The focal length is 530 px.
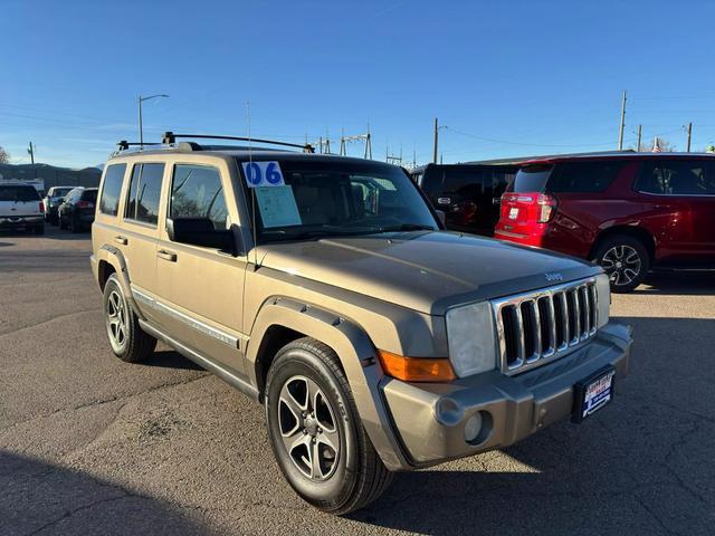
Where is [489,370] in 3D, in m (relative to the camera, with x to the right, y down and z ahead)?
(0.60, 0.46, 2.39)

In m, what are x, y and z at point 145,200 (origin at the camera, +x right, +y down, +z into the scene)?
(-1.75, -0.56, 4.39)

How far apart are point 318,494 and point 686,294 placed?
286 inches

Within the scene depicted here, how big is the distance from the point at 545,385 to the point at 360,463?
3.05ft

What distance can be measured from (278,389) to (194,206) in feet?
5.16

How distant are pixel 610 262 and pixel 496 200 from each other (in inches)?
117

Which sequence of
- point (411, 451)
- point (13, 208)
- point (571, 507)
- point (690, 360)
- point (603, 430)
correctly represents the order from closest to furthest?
1. point (411, 451)
2. point (571, 507)
3. point (603, 430)
4. point (690, 360)
5. point (13, 208)

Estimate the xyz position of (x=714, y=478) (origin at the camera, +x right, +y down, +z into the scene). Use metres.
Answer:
(2.00, 1.18, 2.98)

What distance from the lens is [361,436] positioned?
94.4 inches

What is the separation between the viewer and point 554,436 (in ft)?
11.4

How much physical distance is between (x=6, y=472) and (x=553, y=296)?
319cm

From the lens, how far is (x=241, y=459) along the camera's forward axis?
3.19 m

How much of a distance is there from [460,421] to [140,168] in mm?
3653

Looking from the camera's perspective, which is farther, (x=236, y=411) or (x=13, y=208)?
(x=13, y=208)

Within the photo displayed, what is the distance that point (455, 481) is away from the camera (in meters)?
2.98

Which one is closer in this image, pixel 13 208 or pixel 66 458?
pixel 66 458

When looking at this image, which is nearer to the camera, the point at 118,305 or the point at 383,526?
the point at 383,526

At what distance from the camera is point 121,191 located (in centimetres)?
490

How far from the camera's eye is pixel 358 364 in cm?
232

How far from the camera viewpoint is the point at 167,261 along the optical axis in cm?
387

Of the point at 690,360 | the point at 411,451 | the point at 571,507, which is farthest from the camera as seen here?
the point at 690,360

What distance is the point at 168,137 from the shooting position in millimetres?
4770

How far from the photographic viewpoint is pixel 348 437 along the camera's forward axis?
96.0 inches
